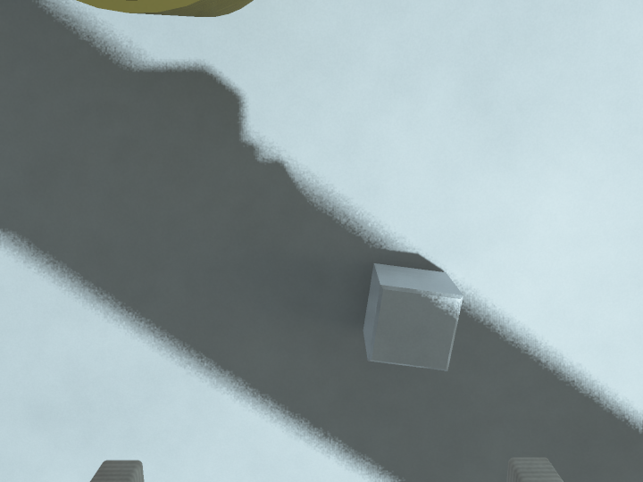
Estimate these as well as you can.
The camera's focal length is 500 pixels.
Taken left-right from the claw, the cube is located 3.4 cm right.
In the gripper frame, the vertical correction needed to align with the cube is 0.7 cm up.
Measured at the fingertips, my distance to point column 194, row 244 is 13.0 cm.
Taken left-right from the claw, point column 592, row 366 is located 12.4 cm right.
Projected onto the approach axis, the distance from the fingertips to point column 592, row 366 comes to 11.2 cm.
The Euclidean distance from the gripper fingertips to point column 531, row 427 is 16.3 cm.
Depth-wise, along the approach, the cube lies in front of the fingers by 8.0 cm.
